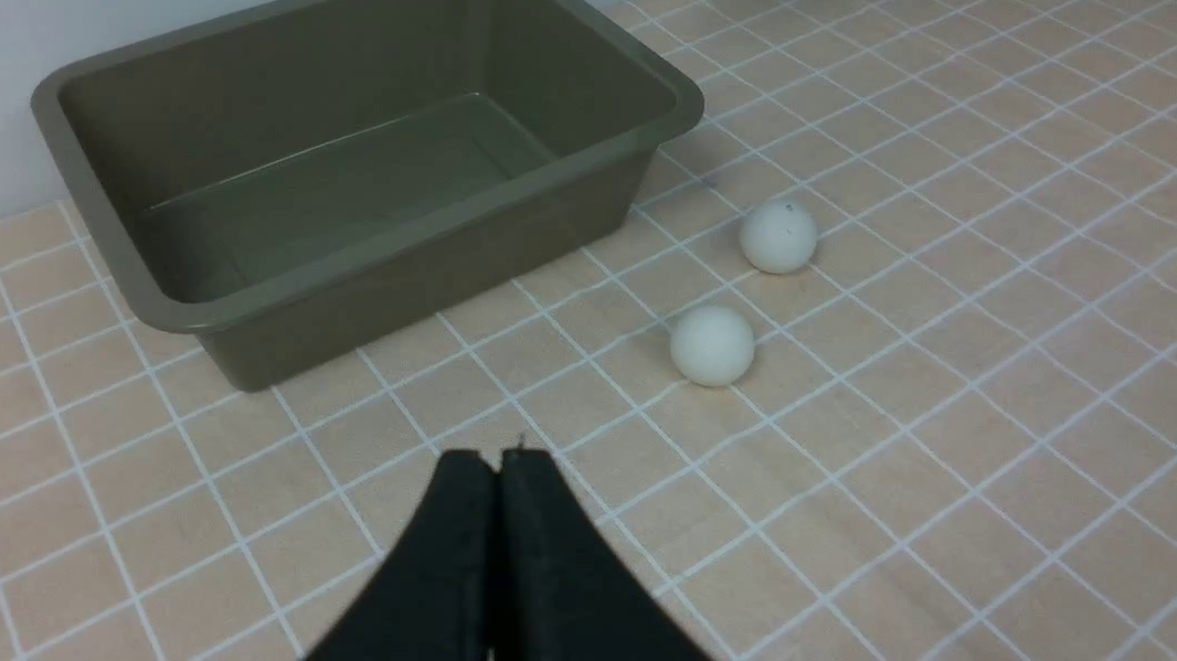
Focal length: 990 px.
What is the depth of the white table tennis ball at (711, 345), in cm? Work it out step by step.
Actual size ≈ 3.9 cm
Endpoints: (670, 345), (753, 345)
Apparent size = 753 - 670 = 83 px
Distance from the camera = focal length * actual size / apparent size = 990 * 3.9 / 83 = 46.5 cm
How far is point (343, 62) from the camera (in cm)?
62.2
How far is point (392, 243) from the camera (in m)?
0.449
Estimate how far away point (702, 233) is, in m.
0.598
